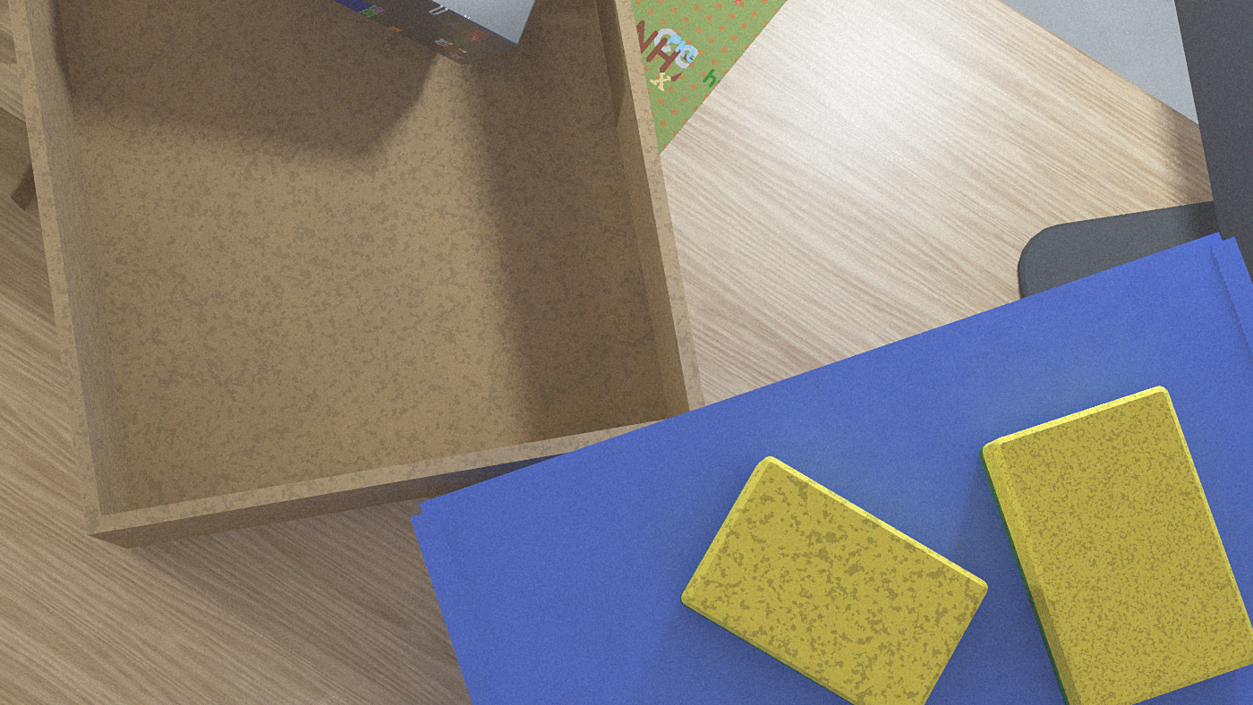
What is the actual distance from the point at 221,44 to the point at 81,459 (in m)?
0.27

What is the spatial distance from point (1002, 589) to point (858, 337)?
463 mm

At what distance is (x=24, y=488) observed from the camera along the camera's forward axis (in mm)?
1233

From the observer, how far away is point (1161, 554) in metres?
0.79

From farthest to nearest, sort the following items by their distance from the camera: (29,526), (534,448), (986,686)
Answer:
(29,526), (534,448), (986,686)

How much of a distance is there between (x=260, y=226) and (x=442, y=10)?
0.578 ft

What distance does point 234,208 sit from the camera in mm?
1255

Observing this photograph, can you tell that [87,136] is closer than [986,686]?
No

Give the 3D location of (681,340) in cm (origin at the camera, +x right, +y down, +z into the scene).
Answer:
(2.7, -0.6, 114.0)

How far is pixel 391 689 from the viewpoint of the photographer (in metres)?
1.23

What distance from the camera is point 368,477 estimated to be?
112.2 centimetres

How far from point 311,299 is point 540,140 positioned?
0.15 meters

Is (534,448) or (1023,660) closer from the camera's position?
(1023,660)

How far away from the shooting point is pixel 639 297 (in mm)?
1260

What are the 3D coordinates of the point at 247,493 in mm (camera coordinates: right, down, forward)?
(-180, 67, 1118)

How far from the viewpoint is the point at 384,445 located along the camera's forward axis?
124.2 cm

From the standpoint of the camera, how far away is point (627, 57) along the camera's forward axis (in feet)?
3.80

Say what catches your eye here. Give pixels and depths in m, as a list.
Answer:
- sponge [832,590]: 0.781 m
